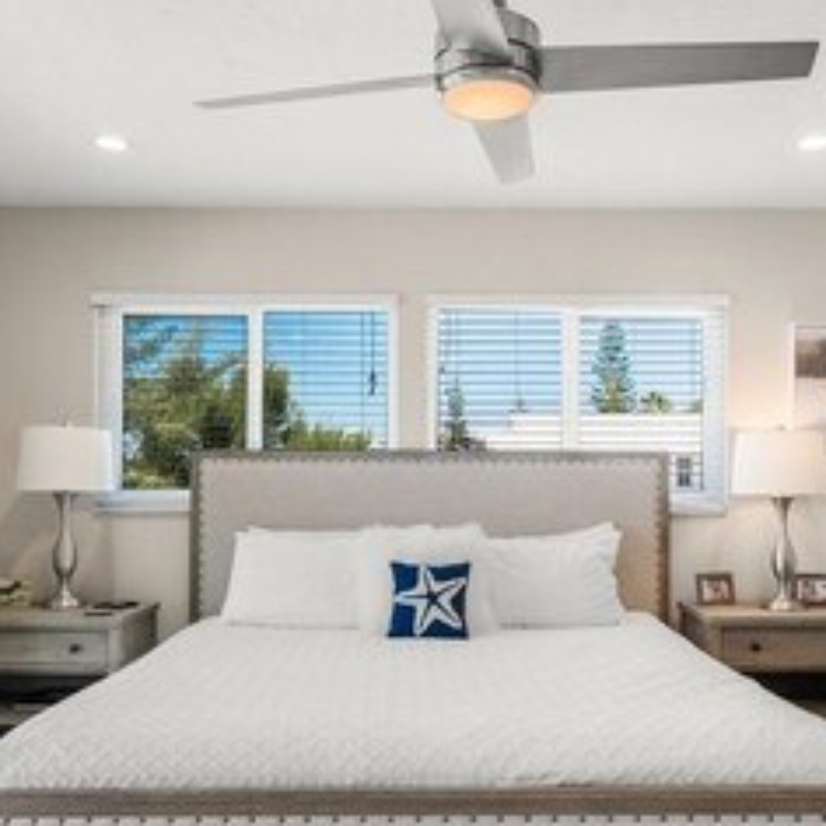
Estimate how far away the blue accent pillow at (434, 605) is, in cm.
347.9
